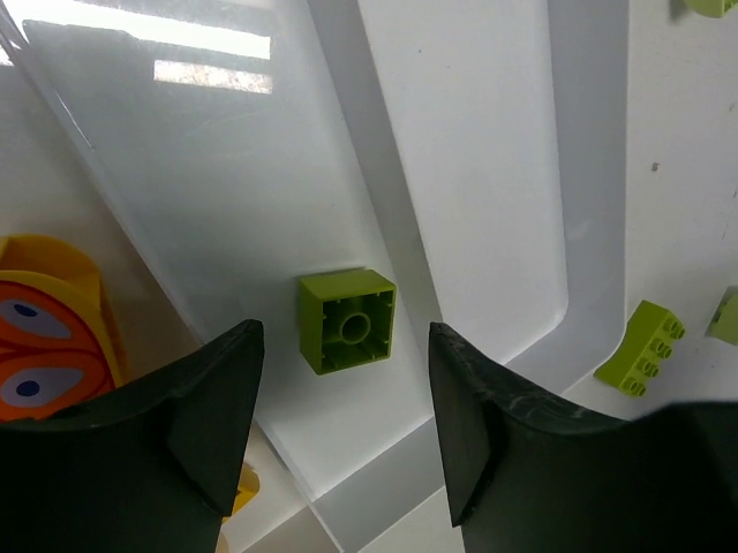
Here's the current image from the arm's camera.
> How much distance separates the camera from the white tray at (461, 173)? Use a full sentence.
In camera coordinates, the white tray at (461, 173) has a depth of 195 millimetres.
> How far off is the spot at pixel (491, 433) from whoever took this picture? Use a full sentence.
The distance from the camera to the spot at pixel (491, 433) is 77 millimetres.
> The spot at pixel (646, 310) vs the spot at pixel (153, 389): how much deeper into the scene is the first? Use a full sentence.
Along the optical axis, the spot at pixel (646, 310) is offset behind the spot at pixel (153, 389) by 224 millimetres.
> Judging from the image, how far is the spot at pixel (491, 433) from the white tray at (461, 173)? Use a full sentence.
Measured in 3D, the distance from the spot at pixel (491, 433) to the white tray at (461, 173) is 140 millimetres.
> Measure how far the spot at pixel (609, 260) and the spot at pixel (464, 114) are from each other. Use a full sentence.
From the spot at pixel (609, 260) to the spot at pixel (464, 114) it is 110 millimetres.
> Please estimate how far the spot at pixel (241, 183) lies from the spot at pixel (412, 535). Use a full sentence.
The actual distance between the spot at pixel (241, 183) and the spot at pixel (412, 535) is close to 245 millimetres.
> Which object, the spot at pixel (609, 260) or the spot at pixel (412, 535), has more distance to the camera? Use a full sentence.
Of the pair the spot at pixel (609, 260) and the spot at pixel (412, 535), the one farther out is the spot at pixel (412, 535).
